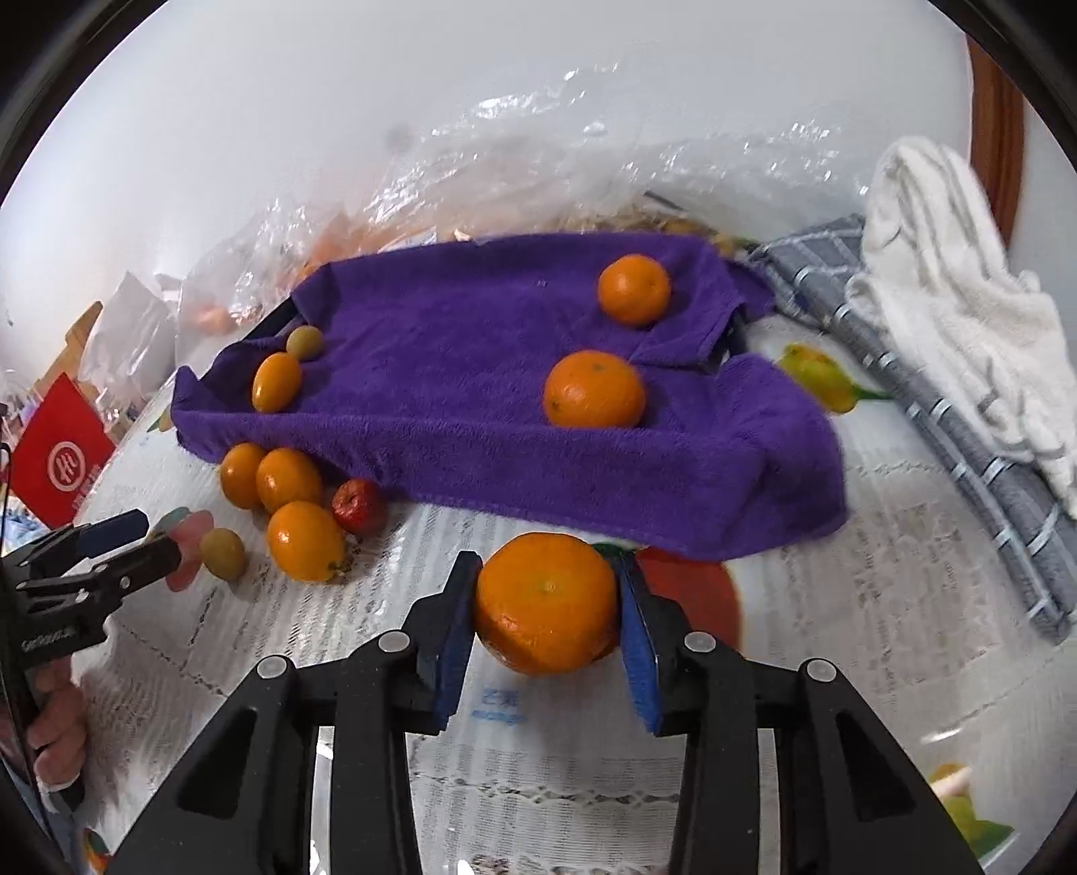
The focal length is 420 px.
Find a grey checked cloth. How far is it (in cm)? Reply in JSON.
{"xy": [809, 268], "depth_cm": 21.4}
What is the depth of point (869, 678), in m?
0.092
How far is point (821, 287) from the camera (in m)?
0.204
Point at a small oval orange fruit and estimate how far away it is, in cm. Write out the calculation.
Location: (592, 390)
Edge pixels: (544, 389), (644, 389)
Span in the image = 644 - 544 = 100 px
Actual span ≈ 4.0 cm
Depth = focal length × actual span / span in the image = 420 × 4.0 / 100 = 16.8 cm
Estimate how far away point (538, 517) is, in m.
0.154
